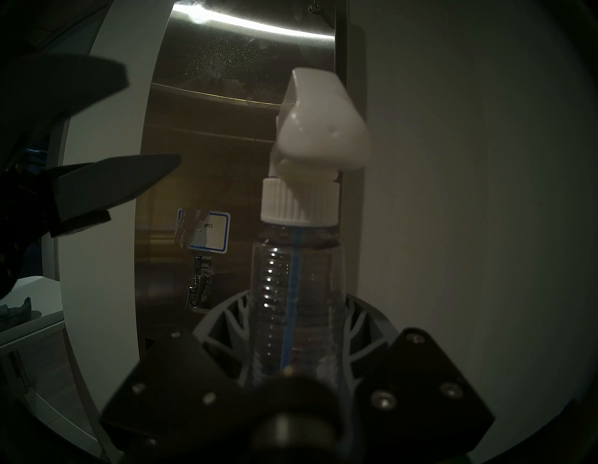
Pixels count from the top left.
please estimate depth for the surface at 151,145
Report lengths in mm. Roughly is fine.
333 millimeters
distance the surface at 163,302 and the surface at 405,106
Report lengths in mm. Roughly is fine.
501 millimeters
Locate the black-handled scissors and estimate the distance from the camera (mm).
I can't spot any black-handled scissors.
